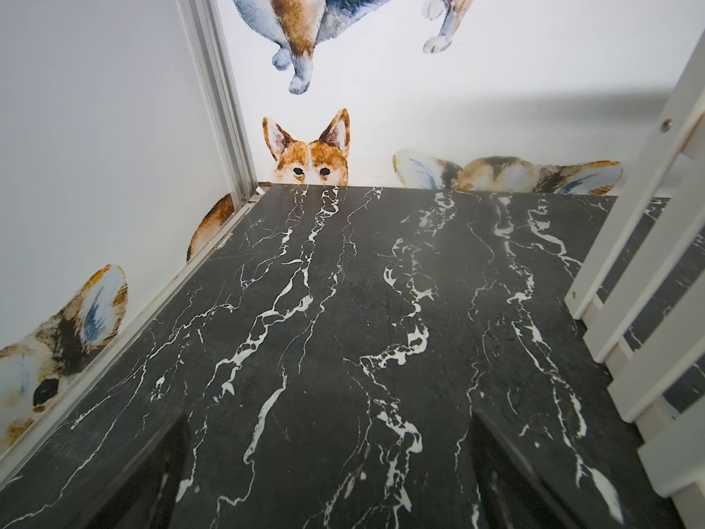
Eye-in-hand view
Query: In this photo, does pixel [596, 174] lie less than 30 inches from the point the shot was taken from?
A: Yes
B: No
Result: A
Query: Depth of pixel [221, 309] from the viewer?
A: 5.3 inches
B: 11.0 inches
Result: B
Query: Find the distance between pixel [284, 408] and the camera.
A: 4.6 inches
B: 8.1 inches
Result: B
